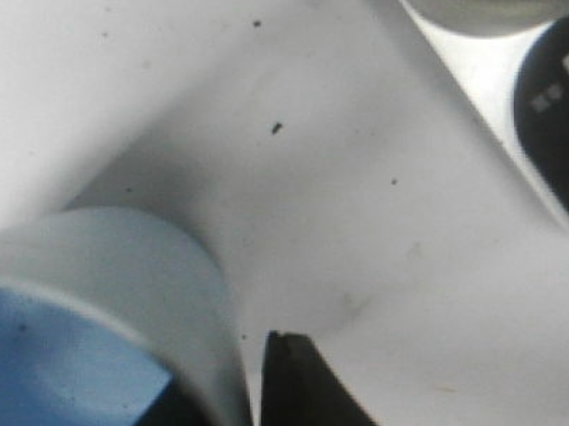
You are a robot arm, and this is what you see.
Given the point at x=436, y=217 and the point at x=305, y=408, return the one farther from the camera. The point at x=436, y=217.
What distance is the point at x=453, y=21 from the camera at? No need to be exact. 125 millimeters.
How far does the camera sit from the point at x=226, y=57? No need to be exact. 151 millimeters.
